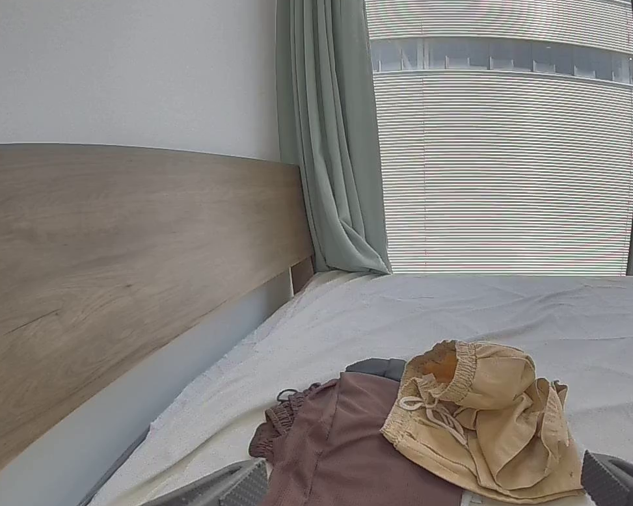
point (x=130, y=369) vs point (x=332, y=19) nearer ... point (x=130, y=369)
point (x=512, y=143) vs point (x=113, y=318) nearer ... point (x=113, y=318)
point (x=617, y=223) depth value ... 119cm
